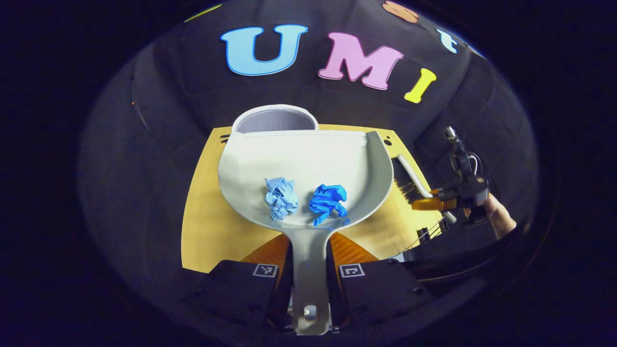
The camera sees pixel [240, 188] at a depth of 15.0 cm.
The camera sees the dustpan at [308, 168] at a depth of 16.2 cm.
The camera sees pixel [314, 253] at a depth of 10.2 cm.
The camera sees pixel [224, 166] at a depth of 14.2 cm.
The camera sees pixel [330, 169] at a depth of 16.3 cm.
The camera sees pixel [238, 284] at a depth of 5.2 cm.
